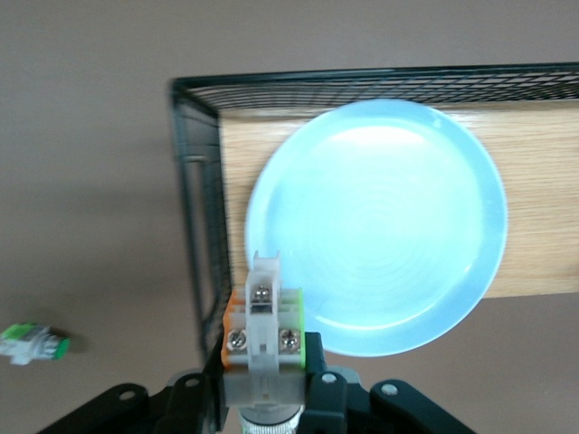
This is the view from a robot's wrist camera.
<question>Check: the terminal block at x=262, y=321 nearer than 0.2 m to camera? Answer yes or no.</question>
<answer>yes</answer>
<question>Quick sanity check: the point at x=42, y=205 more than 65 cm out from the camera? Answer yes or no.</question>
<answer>no</answer>
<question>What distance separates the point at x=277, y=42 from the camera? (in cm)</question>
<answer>37.9 cm</answer>
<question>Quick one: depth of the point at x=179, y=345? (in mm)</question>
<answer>450 mm</answer>
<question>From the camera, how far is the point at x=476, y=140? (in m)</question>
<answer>0.236 m</answer>
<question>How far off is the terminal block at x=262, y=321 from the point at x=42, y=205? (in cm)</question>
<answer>39.6 cm</answer>
